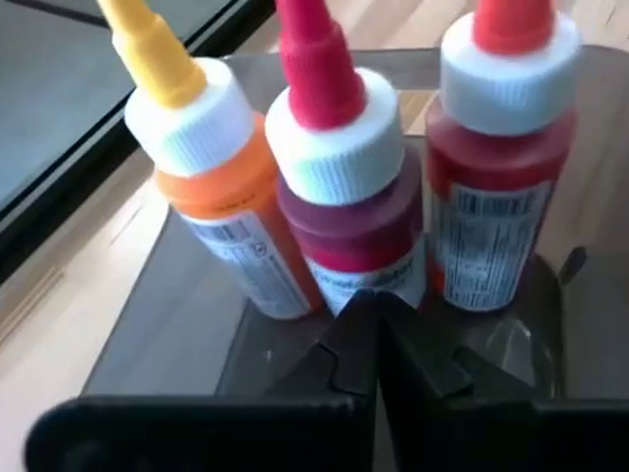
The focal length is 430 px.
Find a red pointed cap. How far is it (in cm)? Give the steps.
Pixel: (323, 79)
Edges: (284, 68), (351, 55)
Span in pixels = √((351 - 284)² + (68 - 55)²) = 68 px
Physical span ≈ 1.1 cm
Distance = focal length × physical span / span in pixels = 430 × 1.1 / 68 = 7.0 cm
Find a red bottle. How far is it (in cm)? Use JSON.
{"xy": [501, 113], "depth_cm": 8.2}
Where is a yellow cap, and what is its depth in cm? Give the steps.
Pixel: (169, 76)
Edges: (125, 66), (171, 30)
Span in pixels = √((171 - 125)² + (66 - 30)²) = 58 px
Physical span ≈ 1.2 cm
Distance = focal length × physical span / span in pixels = 430 × 1.2 / 58 = 8.9 cm
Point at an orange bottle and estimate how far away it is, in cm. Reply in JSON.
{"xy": [195, 125], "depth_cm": 9.1}
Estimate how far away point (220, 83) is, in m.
0.096
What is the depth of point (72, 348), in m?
0.181
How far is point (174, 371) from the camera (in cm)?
16.5
